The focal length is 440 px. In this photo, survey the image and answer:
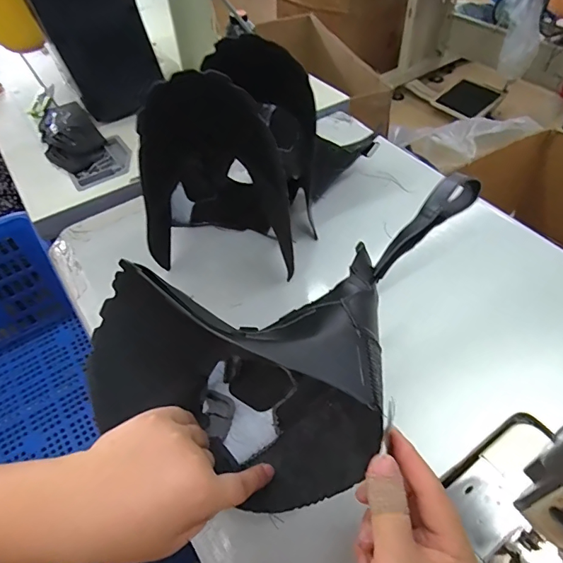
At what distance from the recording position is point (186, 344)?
367 millimetres

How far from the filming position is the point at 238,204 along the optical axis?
1.903ft

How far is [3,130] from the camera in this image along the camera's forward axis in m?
0.754

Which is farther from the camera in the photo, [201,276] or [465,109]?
[465,109]

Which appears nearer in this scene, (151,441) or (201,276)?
(151,441)

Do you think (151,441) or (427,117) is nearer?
(151,441)

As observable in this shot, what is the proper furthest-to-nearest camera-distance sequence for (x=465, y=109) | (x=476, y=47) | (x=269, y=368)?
1. (x=476, y=47)
2. (x=465, y=109)
3. (x=269, y=368)

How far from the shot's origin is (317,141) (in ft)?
1.788

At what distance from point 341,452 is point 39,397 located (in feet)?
2.749

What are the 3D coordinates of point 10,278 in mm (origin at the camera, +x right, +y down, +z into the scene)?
(-564, -7, 917)

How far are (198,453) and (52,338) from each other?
849mm

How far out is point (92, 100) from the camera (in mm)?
712

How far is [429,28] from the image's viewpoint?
212.8 cm

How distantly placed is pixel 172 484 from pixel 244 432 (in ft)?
0.437

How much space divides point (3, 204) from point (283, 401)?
2.750 feet

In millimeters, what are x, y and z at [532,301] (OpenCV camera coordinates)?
(276, 22, 483)

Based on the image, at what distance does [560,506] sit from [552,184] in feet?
2.944

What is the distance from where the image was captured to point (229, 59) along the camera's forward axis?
16.78 inches

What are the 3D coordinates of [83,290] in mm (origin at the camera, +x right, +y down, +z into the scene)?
(-239, 11, 531)

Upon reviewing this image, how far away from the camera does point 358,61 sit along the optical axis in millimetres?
1180

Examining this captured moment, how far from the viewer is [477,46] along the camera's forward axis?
7.718 feet

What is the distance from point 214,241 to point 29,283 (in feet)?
2.024

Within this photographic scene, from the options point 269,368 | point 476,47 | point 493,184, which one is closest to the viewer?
point 269,368
